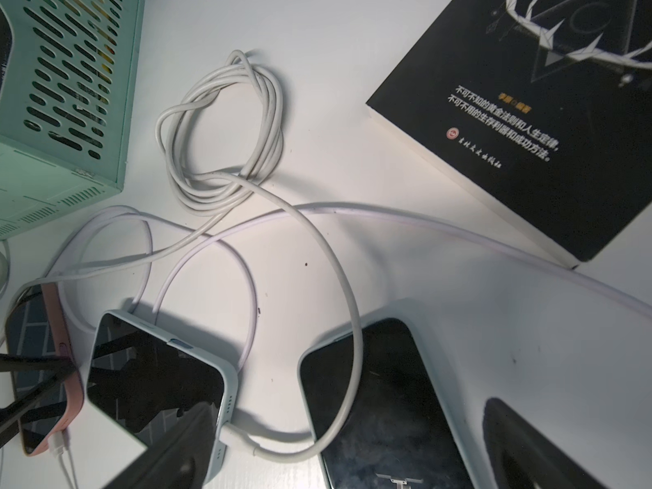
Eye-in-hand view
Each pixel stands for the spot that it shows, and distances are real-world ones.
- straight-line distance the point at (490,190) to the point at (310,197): 11.4 cm
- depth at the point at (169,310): 23.6 cm
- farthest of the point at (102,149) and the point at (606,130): the point at (102,149)
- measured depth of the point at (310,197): 20.2 cm
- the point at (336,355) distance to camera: 15.6 cm
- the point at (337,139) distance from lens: 20.4 cm
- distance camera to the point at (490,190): 14.1 cm
